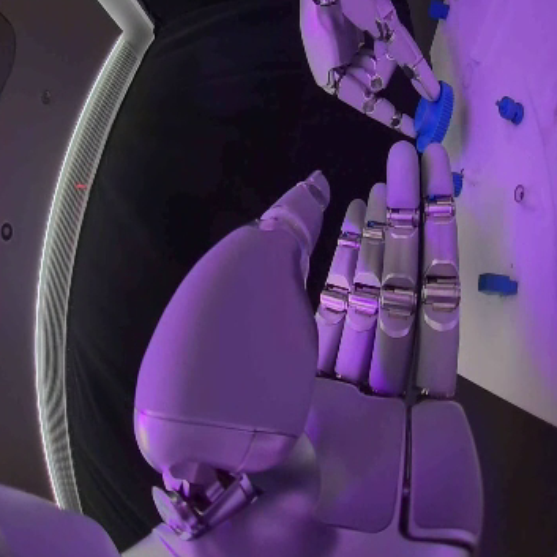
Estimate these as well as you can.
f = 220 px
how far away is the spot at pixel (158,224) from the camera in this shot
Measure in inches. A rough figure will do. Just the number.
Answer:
30
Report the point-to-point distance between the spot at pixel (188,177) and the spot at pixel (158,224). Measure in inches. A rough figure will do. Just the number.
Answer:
7
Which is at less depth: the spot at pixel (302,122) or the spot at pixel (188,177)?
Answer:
spot at pixel (302,122)
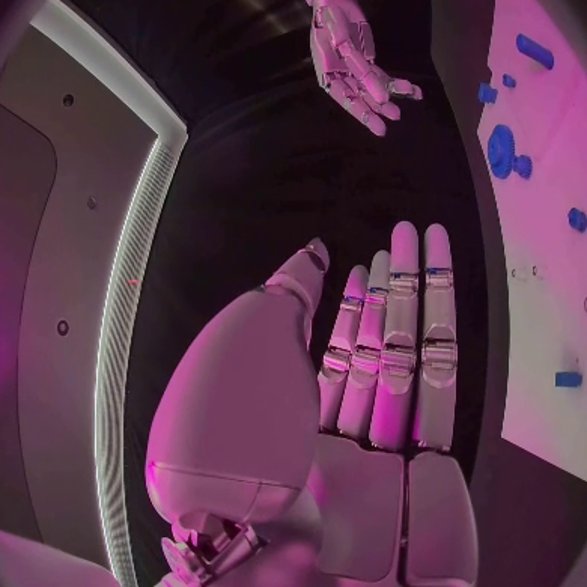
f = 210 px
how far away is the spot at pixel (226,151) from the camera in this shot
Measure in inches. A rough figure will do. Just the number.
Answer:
42
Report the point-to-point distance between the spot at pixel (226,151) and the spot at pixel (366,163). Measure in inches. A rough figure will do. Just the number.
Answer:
32
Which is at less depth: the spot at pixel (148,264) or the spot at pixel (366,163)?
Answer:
spot at pixel (366,163)
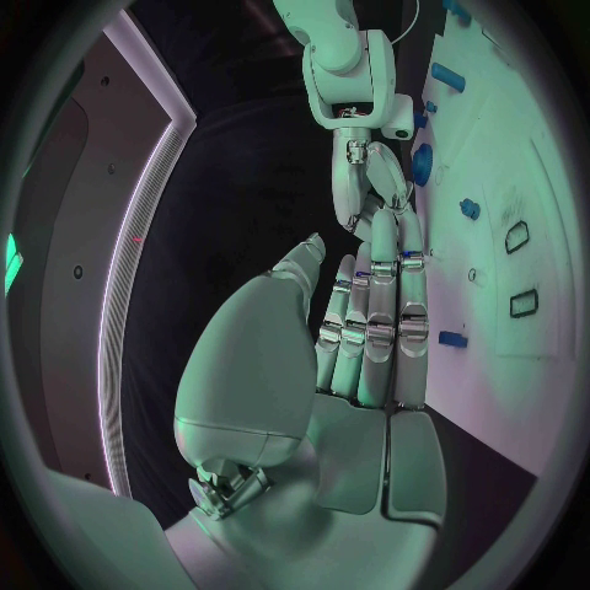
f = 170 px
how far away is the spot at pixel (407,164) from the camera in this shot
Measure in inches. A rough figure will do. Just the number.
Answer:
11
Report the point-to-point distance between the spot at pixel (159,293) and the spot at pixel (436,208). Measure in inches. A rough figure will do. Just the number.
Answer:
46
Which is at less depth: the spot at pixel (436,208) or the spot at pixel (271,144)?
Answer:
spot at pixel (436,208)
